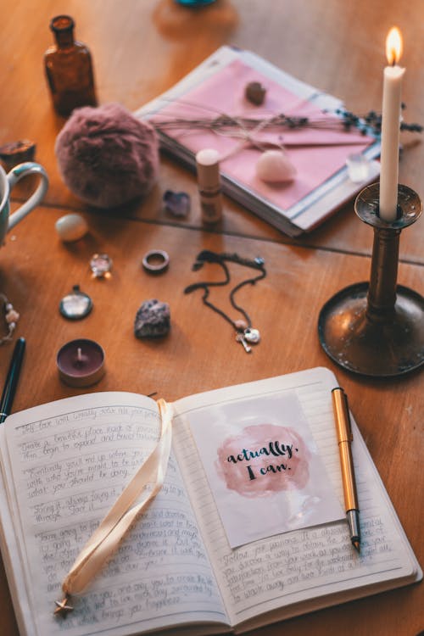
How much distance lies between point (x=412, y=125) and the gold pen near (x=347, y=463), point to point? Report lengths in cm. 36.7 centimetres
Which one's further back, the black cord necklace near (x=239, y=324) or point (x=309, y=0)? Point (x=309, y=0)
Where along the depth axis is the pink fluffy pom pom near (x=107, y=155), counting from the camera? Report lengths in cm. 101.9 centimetres
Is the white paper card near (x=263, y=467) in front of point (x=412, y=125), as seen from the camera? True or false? True
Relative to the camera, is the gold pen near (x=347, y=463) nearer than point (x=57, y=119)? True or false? True
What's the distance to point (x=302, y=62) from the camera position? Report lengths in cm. 118.4 centimetres
